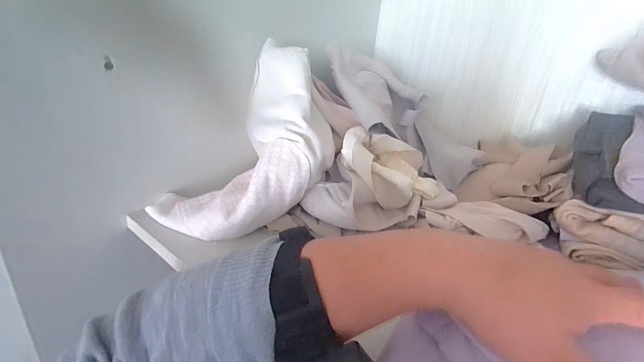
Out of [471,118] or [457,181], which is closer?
[457,181]

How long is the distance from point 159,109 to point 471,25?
508 mm

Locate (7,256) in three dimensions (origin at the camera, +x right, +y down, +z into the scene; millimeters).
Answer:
(-283, 68, 277)

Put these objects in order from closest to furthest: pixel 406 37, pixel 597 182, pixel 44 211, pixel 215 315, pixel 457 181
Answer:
pixel 215 315
pixel 44 211
pixel 597 182
pixel 457 181
pixel 406 37

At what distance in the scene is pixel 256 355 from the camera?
0.165m

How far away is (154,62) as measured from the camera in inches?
13.32

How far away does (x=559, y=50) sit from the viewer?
18.16 inches

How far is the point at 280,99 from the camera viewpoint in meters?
0.336

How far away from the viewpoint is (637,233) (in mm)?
294

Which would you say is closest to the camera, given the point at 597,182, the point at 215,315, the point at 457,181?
the point at 215,315

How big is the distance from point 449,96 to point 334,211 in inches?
15.23

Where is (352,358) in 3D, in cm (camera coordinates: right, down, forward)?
(1.5, 8.8, 15.2)

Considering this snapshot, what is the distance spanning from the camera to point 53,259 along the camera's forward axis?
0.315 meters

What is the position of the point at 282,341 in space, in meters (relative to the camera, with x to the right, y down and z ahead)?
(-0.021, 0.086, 0.165)

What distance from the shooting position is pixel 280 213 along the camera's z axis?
1.063 feet

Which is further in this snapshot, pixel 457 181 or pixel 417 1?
pixel 417 1

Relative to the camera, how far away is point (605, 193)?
1.006 ft

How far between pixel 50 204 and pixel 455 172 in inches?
18.72

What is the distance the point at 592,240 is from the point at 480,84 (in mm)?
318

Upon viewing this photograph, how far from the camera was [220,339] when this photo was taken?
0.167m

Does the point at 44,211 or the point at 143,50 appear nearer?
the point at 44,211

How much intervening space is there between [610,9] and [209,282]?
0.595m

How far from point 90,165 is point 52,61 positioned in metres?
0.119
